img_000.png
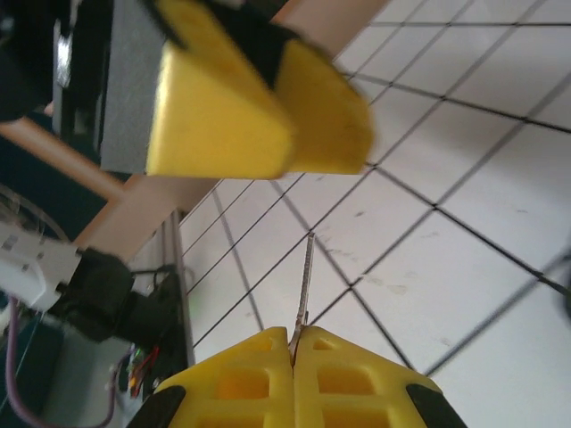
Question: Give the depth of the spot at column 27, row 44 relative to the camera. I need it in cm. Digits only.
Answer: 12.8

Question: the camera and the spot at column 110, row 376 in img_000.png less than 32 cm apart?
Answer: no

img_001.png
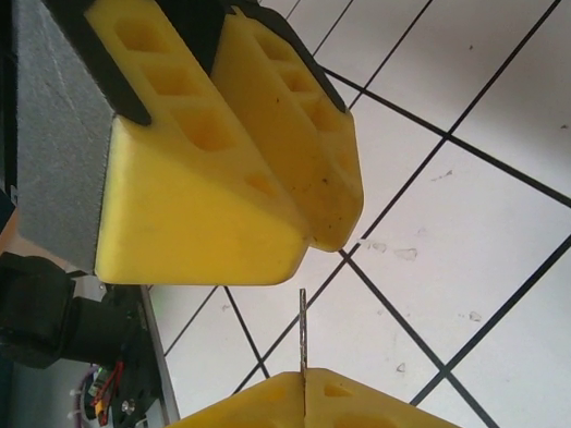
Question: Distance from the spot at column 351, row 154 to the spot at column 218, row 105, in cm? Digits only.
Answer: 3.6

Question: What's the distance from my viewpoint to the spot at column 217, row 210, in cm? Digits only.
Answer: 7.6

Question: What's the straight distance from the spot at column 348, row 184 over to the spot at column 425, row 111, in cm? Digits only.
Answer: 21.5

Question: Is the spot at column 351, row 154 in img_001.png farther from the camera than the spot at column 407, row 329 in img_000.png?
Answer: no

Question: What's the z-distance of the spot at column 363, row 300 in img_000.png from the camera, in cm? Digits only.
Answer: 29.5

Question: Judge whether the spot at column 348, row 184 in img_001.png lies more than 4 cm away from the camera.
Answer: yes

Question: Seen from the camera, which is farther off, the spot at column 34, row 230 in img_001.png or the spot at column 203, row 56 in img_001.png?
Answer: spot at column 203, row 56 in img_001.png

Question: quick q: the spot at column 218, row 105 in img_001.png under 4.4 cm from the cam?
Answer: no

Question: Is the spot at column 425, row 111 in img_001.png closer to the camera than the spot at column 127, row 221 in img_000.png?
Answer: yes

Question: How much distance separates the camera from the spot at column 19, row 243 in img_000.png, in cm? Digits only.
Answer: 36.3

